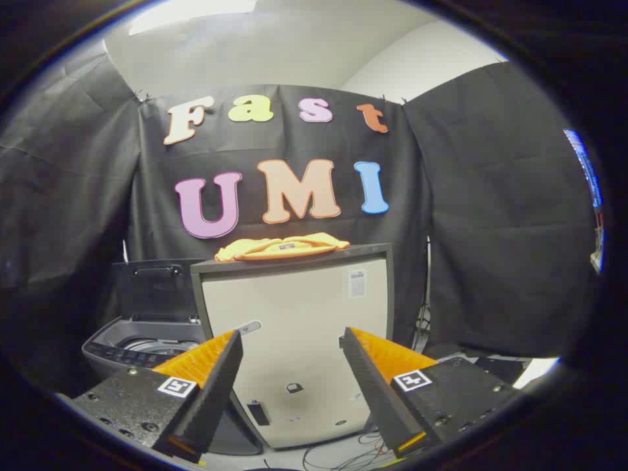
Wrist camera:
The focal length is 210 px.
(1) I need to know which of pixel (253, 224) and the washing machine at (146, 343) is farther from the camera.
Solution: pixel (253, 224)
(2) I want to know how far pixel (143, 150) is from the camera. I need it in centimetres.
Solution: 68.9 centimetres
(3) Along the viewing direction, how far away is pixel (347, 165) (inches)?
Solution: 36.3 inches
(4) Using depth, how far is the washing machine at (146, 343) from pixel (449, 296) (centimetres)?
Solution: 142.7 centimetres
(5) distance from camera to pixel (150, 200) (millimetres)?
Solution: 732 millimetres
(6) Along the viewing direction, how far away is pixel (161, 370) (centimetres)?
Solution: 6.2 centimetres
